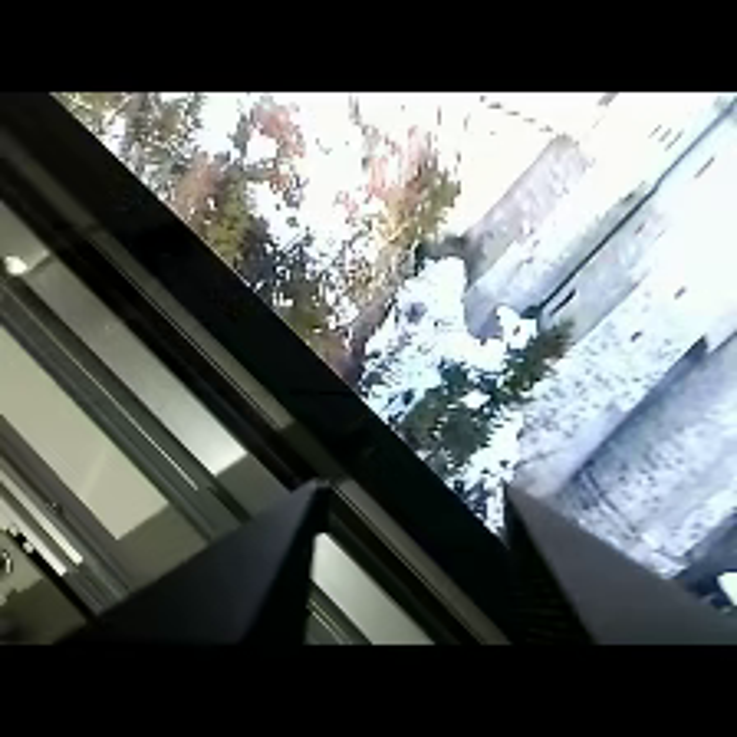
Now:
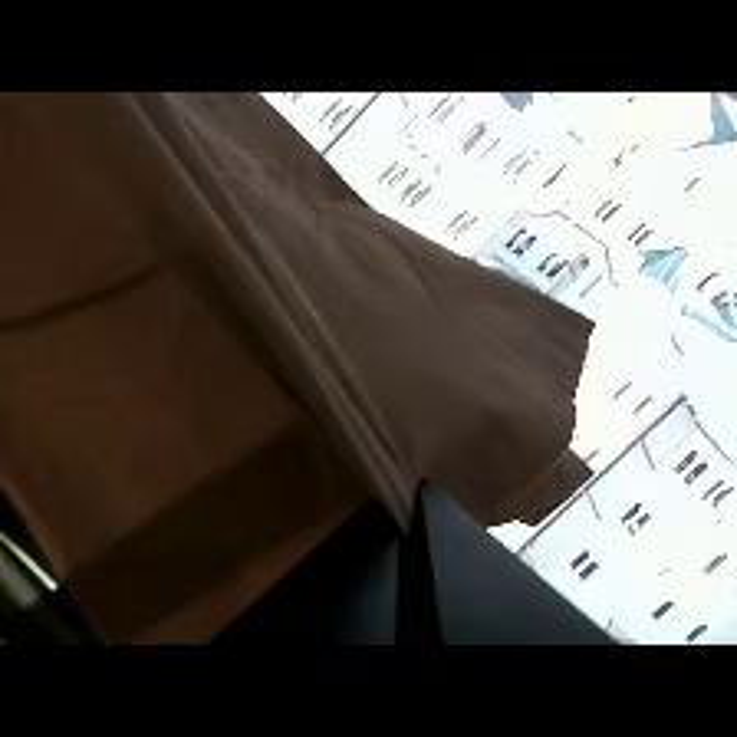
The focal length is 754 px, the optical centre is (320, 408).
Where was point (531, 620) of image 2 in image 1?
on the gripper
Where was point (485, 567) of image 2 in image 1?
on the gripper
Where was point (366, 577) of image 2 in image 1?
on the gripper
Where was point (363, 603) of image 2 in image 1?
on the gripper
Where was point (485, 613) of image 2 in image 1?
on the gripper
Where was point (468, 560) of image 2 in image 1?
on the gripper
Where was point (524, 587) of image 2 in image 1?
on the gripper
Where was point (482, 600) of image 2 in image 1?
on the gripper
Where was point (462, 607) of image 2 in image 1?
on the gripper
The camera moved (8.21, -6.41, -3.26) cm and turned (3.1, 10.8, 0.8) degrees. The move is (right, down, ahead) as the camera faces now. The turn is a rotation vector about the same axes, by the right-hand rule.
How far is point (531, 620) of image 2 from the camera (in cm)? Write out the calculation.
Same point in image 1: it moves with the camera, so can't triangulate
Depth by eye ≈ 10.4 cm
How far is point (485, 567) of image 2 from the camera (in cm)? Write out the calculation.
Same point in image 1: it moves with the camera, so can't triangulate
Depth by eye ≈ 12.1 cm
